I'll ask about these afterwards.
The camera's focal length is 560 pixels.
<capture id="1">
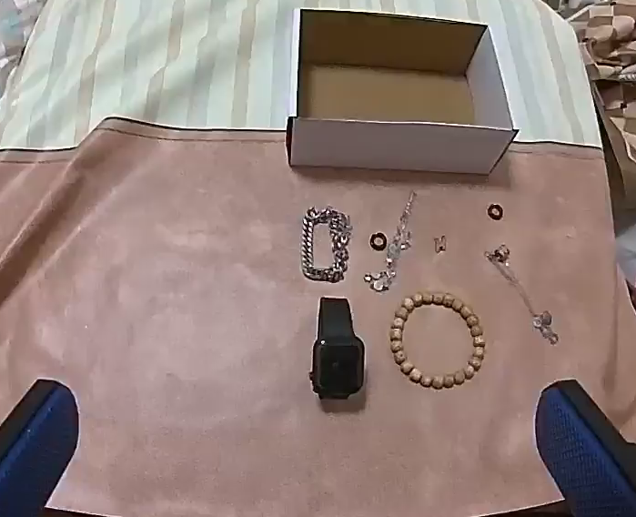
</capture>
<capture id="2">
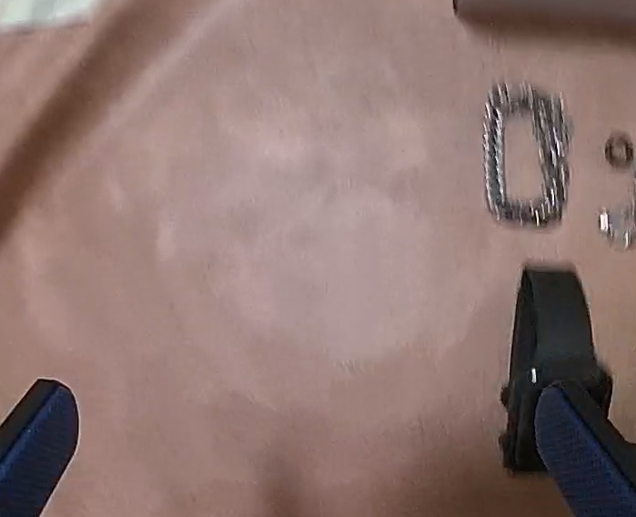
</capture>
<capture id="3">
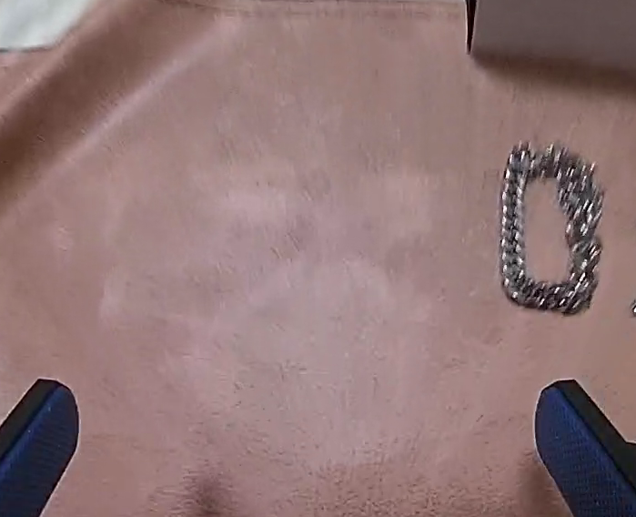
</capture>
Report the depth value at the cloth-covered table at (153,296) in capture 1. 41.9 cm.
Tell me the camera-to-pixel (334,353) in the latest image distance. 18.2 cm.
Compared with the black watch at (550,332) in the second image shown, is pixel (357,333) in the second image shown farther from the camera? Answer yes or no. Yes.
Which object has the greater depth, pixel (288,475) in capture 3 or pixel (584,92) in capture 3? Pixel (584,92) in capture 3.
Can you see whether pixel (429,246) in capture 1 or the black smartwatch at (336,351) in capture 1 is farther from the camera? Pixel (429,246) in capture 1.
